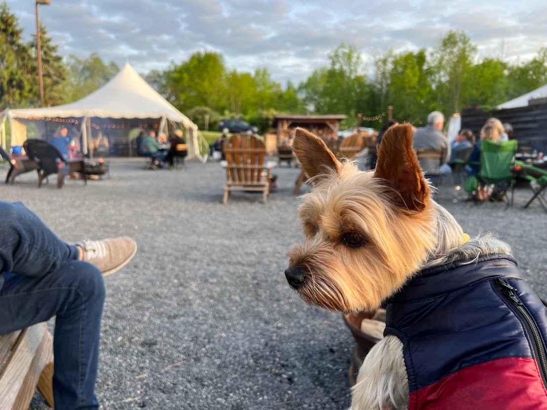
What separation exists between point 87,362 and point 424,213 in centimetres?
189

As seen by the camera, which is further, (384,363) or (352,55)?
(352,55)

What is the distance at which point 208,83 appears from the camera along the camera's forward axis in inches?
2522

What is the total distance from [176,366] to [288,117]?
3173 centimetres

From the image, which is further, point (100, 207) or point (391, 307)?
point (100, 207)

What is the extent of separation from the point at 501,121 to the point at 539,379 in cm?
1733

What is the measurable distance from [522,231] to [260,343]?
226 inches

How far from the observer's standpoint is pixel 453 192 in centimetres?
1104

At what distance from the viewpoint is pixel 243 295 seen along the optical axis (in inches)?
162

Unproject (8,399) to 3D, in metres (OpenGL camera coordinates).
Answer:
(-1.29, -0.95, -1.80)

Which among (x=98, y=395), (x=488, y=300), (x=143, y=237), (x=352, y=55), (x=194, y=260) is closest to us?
(x=488, y=300)

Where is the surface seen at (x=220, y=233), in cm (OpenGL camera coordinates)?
(-97, -52, -681)

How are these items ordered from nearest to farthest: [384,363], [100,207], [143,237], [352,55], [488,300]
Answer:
[488,300]
[384,363]
[143,237]
[100,207]
[352,55]

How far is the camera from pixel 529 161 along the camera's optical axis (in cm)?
970

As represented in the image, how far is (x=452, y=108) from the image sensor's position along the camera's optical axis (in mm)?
52469

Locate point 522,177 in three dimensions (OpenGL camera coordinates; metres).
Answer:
(5.83, 0.64, -8.67)

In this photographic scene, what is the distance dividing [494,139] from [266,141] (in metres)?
24.5

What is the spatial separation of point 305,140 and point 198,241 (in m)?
4.70

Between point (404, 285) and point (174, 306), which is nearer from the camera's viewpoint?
point (404, 285)

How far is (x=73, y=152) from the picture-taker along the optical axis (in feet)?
58.8

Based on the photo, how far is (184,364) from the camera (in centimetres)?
288

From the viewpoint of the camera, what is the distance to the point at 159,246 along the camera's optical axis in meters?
5.97

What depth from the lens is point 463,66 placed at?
2018 inches
